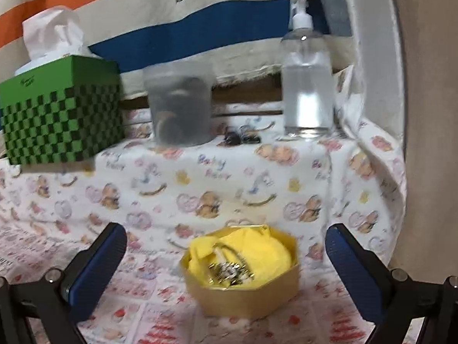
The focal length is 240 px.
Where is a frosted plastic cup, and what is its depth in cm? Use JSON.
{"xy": [179, 105], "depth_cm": 27.5}
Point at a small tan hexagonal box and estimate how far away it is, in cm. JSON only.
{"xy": [242, 297], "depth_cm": 17.3}
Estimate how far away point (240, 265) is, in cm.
23.7
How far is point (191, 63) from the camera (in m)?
0.260
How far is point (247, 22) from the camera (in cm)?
29.4
